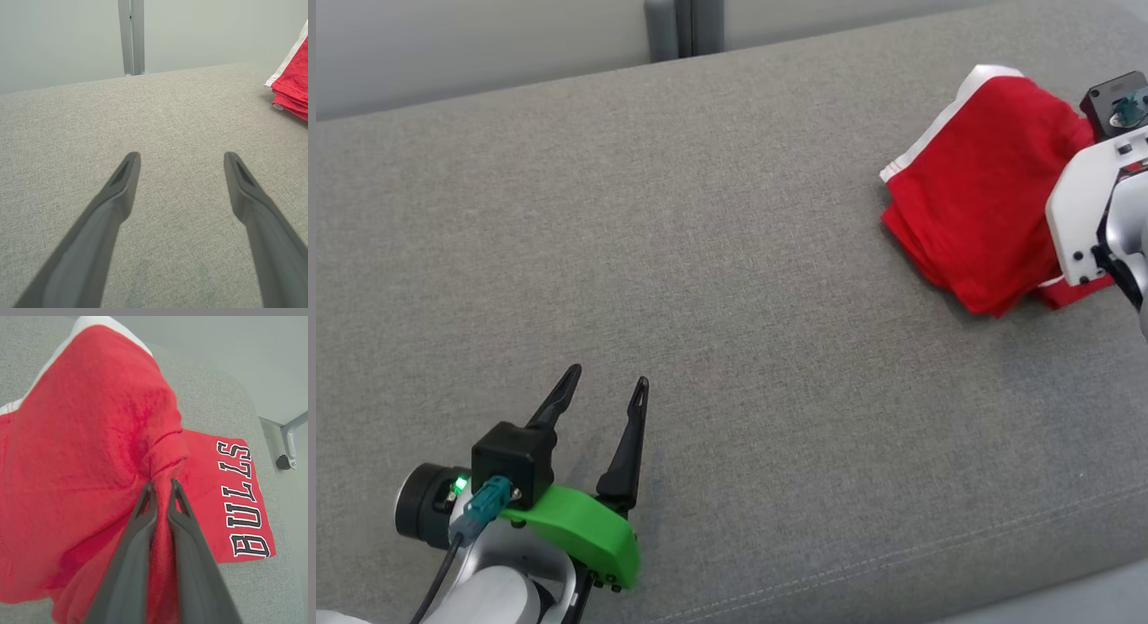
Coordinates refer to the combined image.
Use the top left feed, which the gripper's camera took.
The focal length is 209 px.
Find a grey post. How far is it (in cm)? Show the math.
Position in the image: (128, 40)
Edge pixels: (121, 37), (143, 37)
Apparent size = 143 - 121 = 22 px
Actual size: about 7.1 cm
Depth = focal length * actual size / apparent size = 209 * 7.1 / 22 = 67.4 cm
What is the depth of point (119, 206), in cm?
7.8
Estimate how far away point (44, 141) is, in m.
0.247
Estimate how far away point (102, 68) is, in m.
0.664
